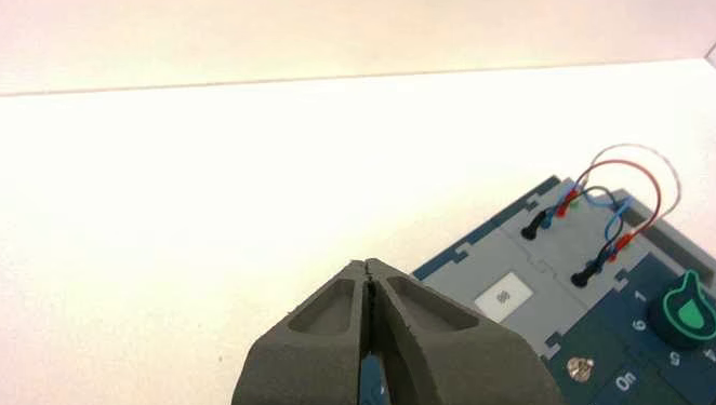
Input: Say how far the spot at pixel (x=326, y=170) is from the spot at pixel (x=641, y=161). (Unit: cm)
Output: 41.3 centimeters
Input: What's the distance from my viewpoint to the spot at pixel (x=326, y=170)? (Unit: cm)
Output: 55.1 centimeters
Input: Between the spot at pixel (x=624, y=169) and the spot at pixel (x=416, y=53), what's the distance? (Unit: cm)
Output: 30.1 centimeters
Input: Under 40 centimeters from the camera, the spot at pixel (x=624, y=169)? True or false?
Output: false
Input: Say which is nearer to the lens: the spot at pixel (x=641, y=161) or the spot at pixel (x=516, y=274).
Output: the spot at pixel (x=516, y=274)
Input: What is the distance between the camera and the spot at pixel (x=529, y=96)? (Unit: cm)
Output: 68.4 centimeters
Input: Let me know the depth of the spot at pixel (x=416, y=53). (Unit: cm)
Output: 64.7 centimeters
